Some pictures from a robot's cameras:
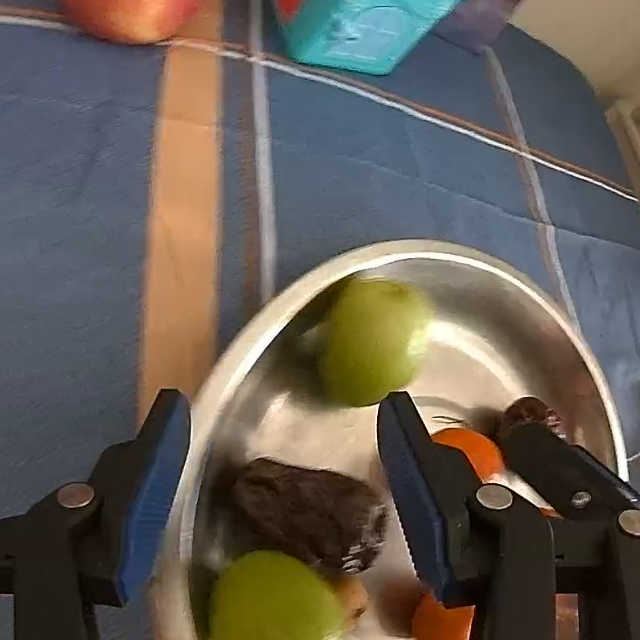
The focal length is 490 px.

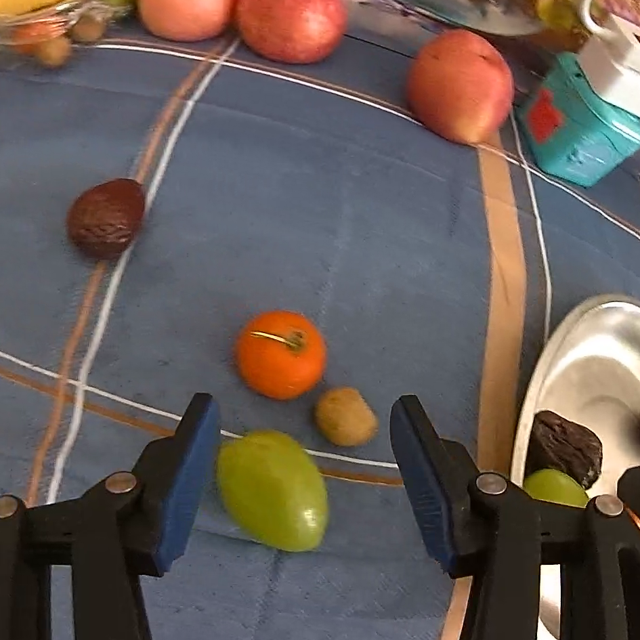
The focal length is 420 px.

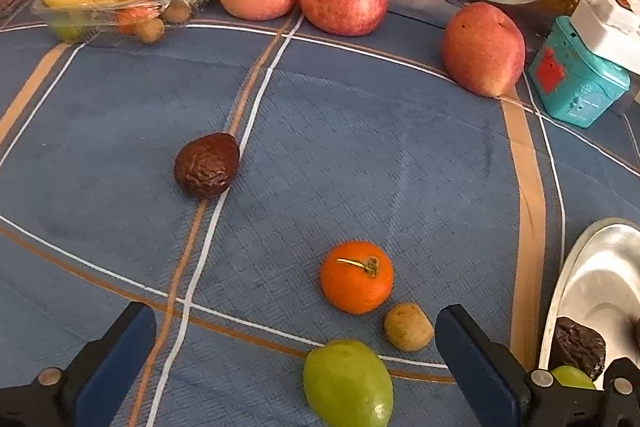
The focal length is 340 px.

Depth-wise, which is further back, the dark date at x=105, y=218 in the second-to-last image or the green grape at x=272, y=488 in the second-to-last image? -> dark date
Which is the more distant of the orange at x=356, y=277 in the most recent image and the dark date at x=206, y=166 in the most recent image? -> dark date
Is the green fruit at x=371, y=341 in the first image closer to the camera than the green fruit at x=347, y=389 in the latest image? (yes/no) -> no
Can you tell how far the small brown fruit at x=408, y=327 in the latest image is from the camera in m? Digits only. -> 0.145
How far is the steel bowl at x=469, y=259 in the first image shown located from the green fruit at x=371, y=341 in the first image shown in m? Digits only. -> 0.069
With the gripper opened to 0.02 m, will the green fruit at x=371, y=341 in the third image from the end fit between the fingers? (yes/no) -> no
